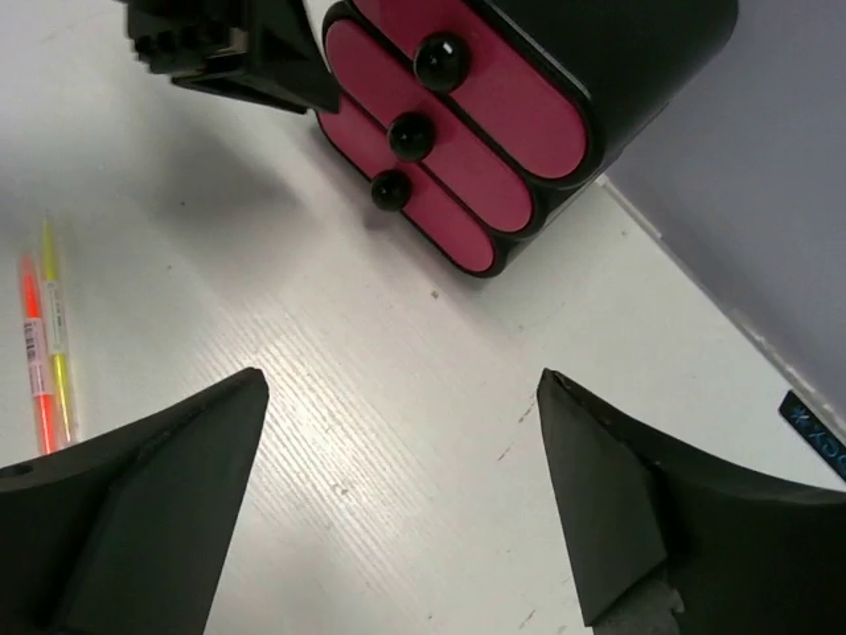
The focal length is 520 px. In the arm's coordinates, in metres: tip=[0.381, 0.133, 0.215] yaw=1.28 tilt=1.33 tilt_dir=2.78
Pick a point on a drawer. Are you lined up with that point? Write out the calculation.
Drawer: pixel (365, 69)
Going straight down, the gripper lands at: (320, 479)
Offset right in the image ≈ -0.007 m, after correcting for the viewing angle (in raw pixels, the point is right of the landing spot)
Offset up in the image ≈ 0.239 m
Image right, in the arm's axes = (cos(yaw), sin(yaw)) = (cos(1.28), sin(1.28)) = (0.287, 0.958)
Image up, in the arm's axes = (-sin(yaw), cos(yaw)) = (-0.958, 0.287)
Move = offset right × image right + offset up × image up = -0.007 × (0.287, 0.958) + 0.239 × (-0.958, 0.287) = (-0.231, 0.062) m
New position = tip + move = (0.381, 0.133) + (-0.231, 0.062) = (0.150, 0.195) m
Length of the move = √((-0.231)² + 0.062²) = 0.239 m
Lined up (within 0.02 m)? 0.239 ≥ 0.02, so no
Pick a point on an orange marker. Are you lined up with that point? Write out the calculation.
Orange marker: pixel (31, 294)
Going straight down, the gripper lands at: (320, 479)
Offset right in the image ≈ -0.186 m
Offset up in the image ≈ 0.098 m
Image right, in the arm's axes = (cos(yaw), sin(yaw)) = (cos(1.28), sin(1.28)) = (0.287, 0.958)
Image up, in the arm's axes = (-sin(yaw), cos(yaw)) = (-0.958, 0.287)
Move = offset right × image right + offset up × image up = -0.186 × (0.287, 0.958) + 0.098 × (-0.958, 0.287) = (-0.147, -0.150) m
New position = tip + move = (0.381, 0.133) + (-0.147, -0.150) = (0.234, -0.017) m
Length of the move = √((-0.147)² + (-0.150)²) = 0.210 m
Lined up (within 0.02 m)? 0.210 ≥ 0.02, so no
